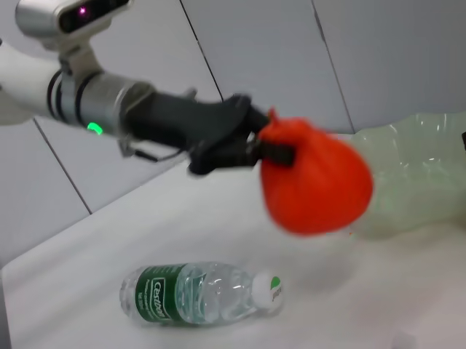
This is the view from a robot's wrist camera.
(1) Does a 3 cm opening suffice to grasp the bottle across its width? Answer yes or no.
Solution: No
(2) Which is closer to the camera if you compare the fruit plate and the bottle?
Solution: The bottle
